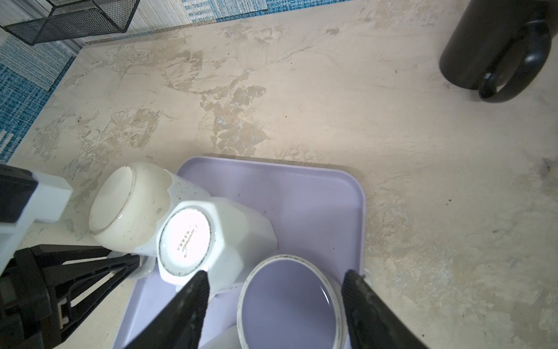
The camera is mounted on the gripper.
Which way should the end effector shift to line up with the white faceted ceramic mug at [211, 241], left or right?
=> left
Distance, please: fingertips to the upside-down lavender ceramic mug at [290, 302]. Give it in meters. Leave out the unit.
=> 0.058
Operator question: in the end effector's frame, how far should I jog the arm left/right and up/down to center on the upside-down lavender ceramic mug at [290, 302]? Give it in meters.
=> 0.011 to the right, 0.051 down
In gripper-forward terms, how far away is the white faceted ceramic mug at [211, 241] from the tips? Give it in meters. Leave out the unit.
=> 0.043
